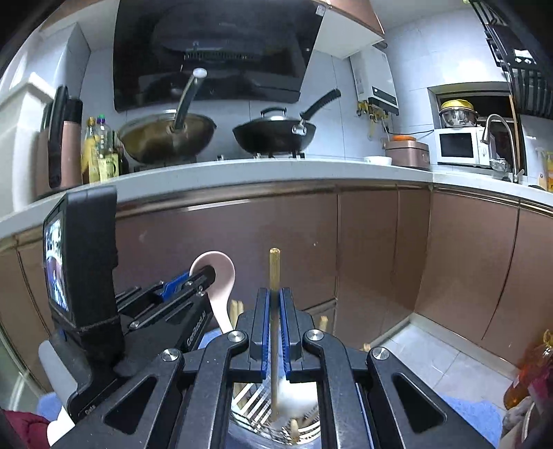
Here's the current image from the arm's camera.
Input: Distance of the spot at pixel (x=410, y=152) from the lens?
Output: 40.4 inches
Input: Say the depth of the spot at pixel (x=197, y=75).
Output: 11.3 inches
Input: Work out how far the spot at pixel (x=289, y=272) is from the camera's viewpoint.
Output: 20.1 inches
Input: The spot at pixel (x=410, y=152) to the spot at pixel (x=197, y=75), how far?
Output: 49.2 inches
Input: Distance from camera: which is greater, the spot at pixel (x=214, y=221) or the spot at pixel (x=317, y=198)?
Output: the spot at pixel (x=317, y=198)
Input: quick q: the spot at pixel (x=419, y=276) farther from cam than the spot at pixel (x=428, y=158)? Answer yes or no.
Output: no
